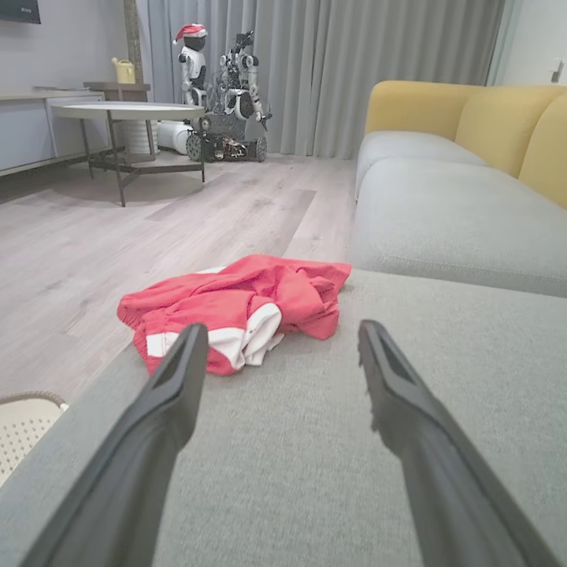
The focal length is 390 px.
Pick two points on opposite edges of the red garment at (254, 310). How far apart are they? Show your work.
Actual size ≈ 23.1 cm
Edge pixels: (135, 345), (341, 285)
Size in pixels = √((341 − 135)² + (345 − 285)²) = 215 px
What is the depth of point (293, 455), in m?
0.274
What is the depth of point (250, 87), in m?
3.258
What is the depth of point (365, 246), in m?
0.817
